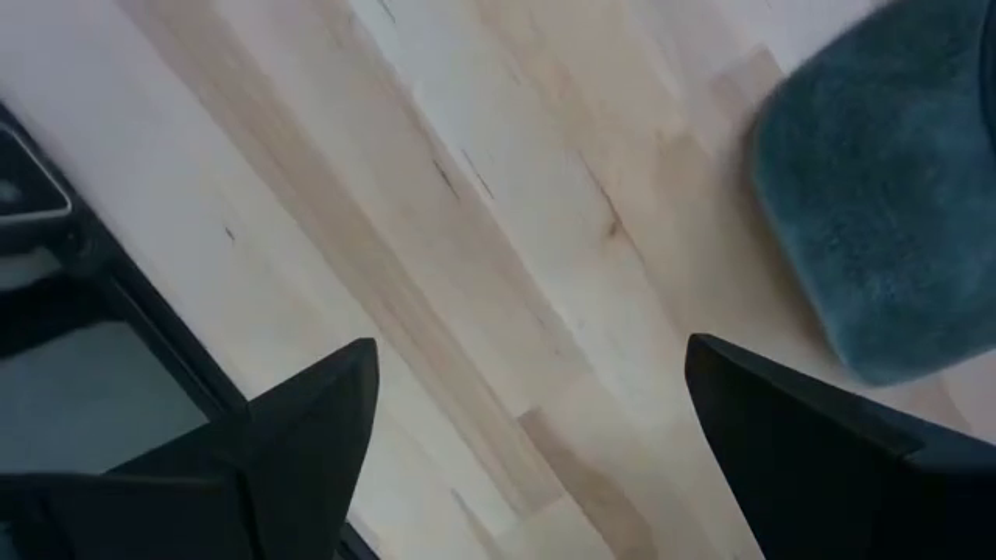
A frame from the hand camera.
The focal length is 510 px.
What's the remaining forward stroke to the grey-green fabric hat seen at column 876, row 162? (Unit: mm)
around 92 millimeters
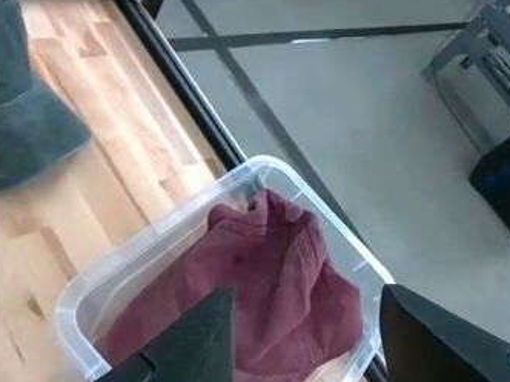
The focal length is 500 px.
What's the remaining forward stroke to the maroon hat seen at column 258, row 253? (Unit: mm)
around 281 millimeters
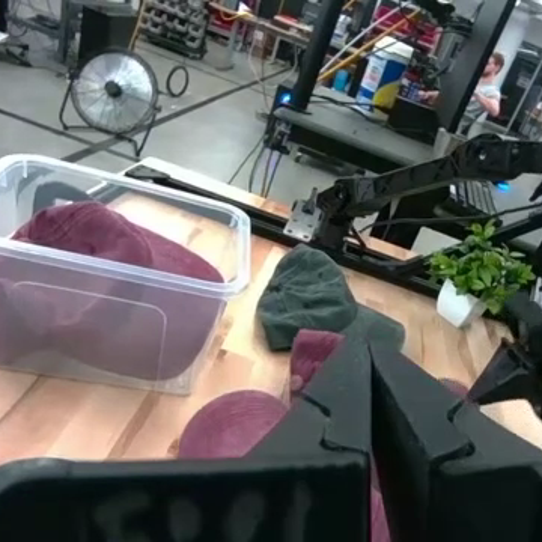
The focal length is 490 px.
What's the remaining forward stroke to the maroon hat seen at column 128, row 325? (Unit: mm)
around 291 millimeters
